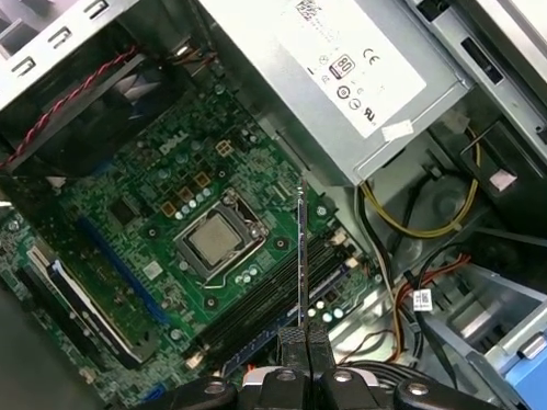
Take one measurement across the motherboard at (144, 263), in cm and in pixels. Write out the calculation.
True span: about 23.6 cm
Opposite edges: (35, 314), (296, 194)
Span in pixels = sqrt((296 - 35)^2 + (314 - 194)^2) = 287 px
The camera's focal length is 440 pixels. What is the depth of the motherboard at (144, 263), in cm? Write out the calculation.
Depth = focal length * true span / span in pixels = 440 * 23.6 / 287 = 36.2 cm
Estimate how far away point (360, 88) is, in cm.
22.1
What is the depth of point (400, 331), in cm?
34.0
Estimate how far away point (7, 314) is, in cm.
33.7
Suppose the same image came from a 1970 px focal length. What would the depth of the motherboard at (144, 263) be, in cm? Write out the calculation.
Depth = focal length * true span / span in pixels = 1970 * 23.6 / 287 = 162.0 cm
